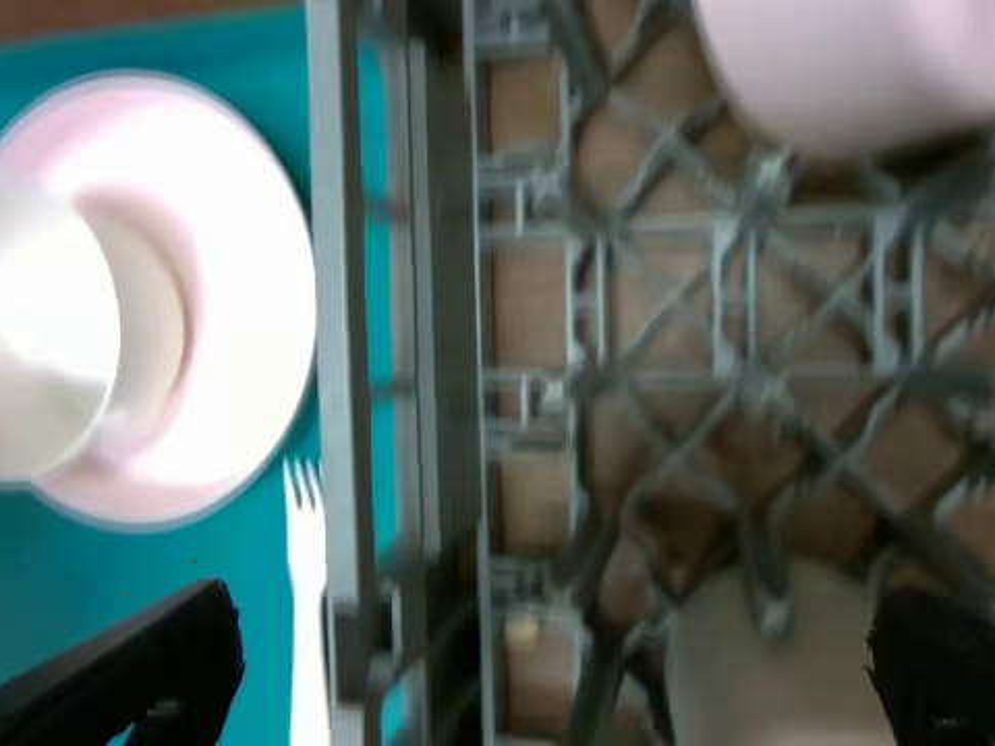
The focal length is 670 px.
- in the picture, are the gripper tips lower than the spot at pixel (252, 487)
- Yes
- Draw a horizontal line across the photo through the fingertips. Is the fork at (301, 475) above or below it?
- Above
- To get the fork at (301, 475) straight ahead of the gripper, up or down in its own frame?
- Down
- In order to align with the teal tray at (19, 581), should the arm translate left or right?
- Left
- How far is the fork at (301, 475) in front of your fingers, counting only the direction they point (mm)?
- 163 millimetres
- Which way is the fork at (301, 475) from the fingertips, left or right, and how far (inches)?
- Left: 4.2 inches
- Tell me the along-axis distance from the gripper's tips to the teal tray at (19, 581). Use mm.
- 179 millimetres
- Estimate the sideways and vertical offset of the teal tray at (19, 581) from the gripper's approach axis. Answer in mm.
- Left: 263 millimetres, down: 158 millimetres
